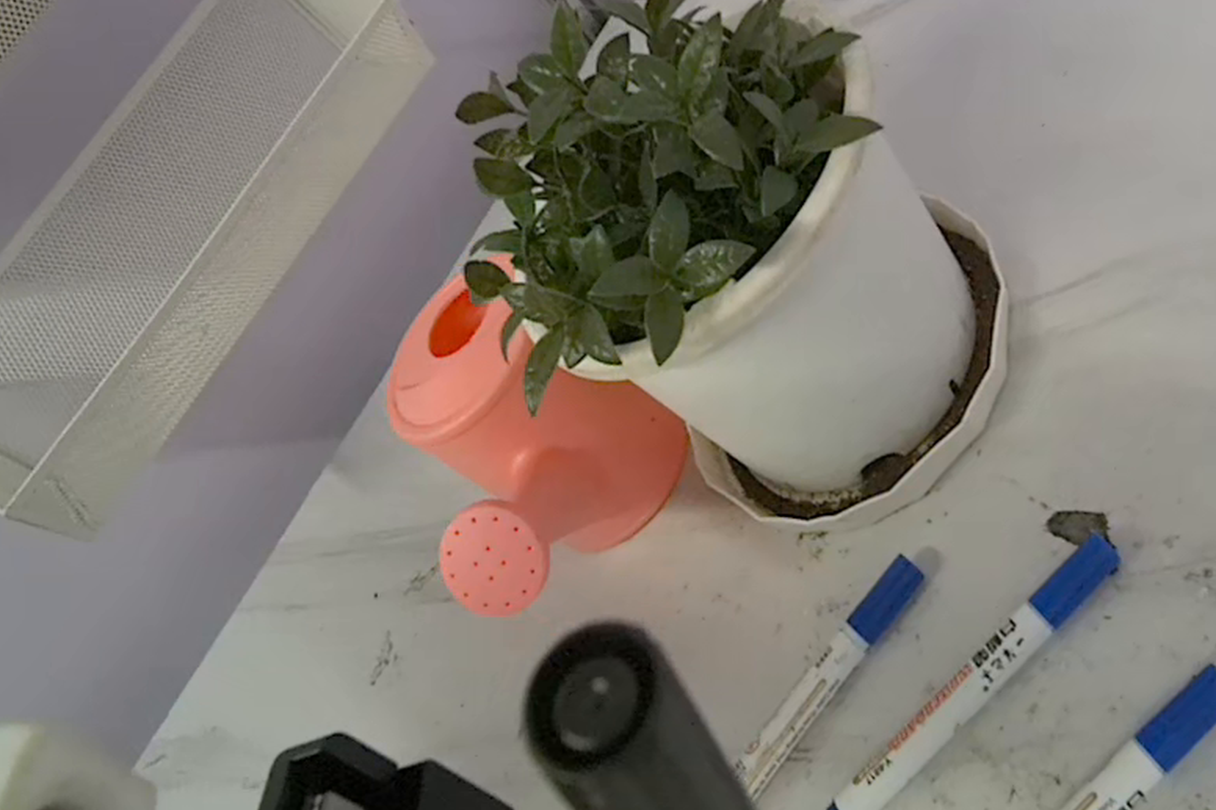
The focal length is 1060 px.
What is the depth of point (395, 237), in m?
0.788
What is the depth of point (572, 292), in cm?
37.1
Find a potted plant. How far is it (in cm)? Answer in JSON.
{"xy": [724, 246], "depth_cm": 32.4}
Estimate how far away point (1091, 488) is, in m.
0.401
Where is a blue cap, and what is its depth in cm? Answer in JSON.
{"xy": [1205, 702], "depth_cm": 33.1}
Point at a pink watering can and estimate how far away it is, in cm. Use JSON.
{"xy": [579, 475], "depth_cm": 47.3}
